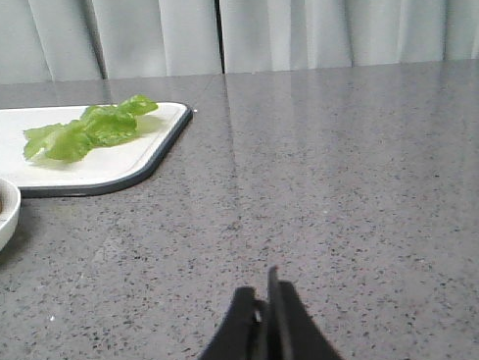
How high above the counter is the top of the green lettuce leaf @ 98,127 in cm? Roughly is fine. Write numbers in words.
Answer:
three centimetres
